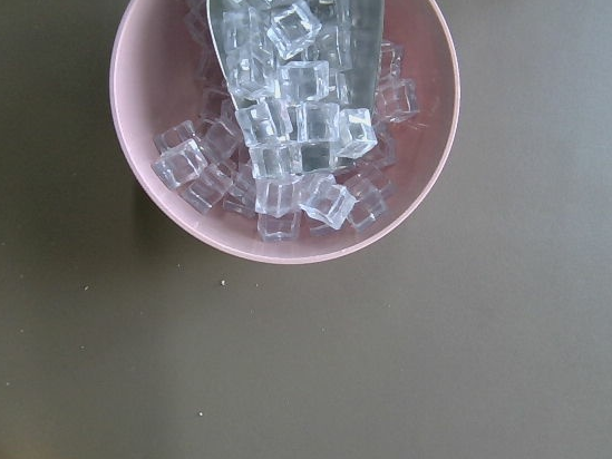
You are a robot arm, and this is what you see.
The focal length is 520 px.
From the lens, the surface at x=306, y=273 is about 0.393 meters away.
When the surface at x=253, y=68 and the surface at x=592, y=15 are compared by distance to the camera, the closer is the surface at x=253, y=68.
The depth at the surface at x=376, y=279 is 0.400 meters.
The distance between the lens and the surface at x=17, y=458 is 0.368 meters.
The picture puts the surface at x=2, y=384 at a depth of 0.365 meters.
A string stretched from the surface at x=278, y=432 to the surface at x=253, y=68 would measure 0.266 meters.
